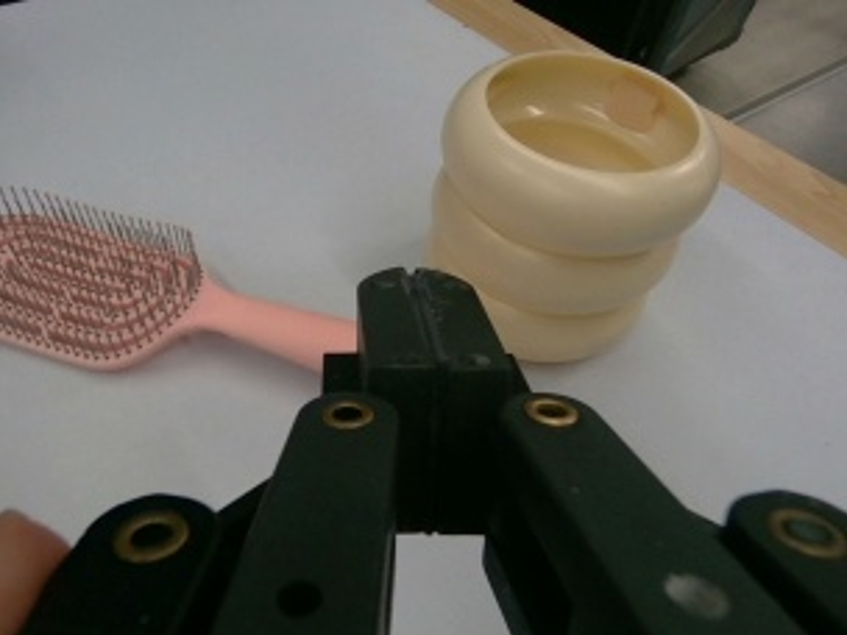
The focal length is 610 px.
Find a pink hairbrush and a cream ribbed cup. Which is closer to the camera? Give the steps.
Pink hairbrush: pixel (76, 285), depth ≈ 27.0 cm
Cream ribbed cup: pixel (569, 196), depth ≈ 19.5 cm
Comparison: 19.5 < 27.0
Answer: cream ribbed cup
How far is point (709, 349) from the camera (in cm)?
28.0
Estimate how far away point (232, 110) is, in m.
0.380
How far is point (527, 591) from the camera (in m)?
0.072
